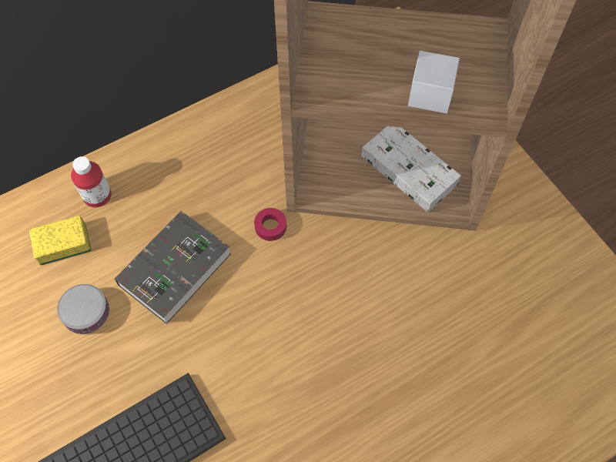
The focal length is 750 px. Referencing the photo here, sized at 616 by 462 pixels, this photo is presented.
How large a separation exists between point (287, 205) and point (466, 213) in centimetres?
33.9

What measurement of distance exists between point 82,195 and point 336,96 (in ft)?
1.82

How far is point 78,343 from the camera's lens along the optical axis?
131.9 cm

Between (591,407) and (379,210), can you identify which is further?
(379,210)

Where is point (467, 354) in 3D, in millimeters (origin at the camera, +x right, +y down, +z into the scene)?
(280, 217, 1306)

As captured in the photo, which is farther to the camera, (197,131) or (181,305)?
(197,131)

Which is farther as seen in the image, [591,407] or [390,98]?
[591,407]

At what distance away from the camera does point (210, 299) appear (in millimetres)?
1355

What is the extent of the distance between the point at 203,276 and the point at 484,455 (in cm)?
57.3

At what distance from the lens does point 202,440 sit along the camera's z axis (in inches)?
48.21

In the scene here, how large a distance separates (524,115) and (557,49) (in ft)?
5.06

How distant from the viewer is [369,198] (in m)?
1.43

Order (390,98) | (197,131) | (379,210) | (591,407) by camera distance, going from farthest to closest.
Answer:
(197,131)
(379,210)
(591,407)
(390,98)

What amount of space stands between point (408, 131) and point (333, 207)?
9.13 inches

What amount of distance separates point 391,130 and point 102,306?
63.6 centimetres

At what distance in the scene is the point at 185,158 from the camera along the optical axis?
149.2cm

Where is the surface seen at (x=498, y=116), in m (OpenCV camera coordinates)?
(0.291, -0.175, 1.138)

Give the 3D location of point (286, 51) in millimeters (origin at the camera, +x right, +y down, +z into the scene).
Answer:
(-30, -246, 1023)

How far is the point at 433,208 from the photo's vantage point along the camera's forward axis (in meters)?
1.42

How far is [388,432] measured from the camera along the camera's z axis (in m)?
1.25

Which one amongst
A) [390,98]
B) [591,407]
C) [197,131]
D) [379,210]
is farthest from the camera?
[197,131]

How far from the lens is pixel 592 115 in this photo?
2.35 m

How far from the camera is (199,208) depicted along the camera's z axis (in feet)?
4.73
